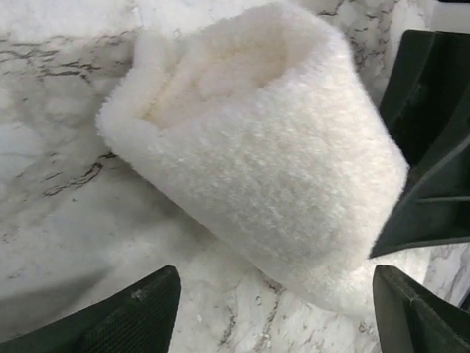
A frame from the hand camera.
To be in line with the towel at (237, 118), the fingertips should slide 9 millimetres to the left.
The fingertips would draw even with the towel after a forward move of 16 millimetres.
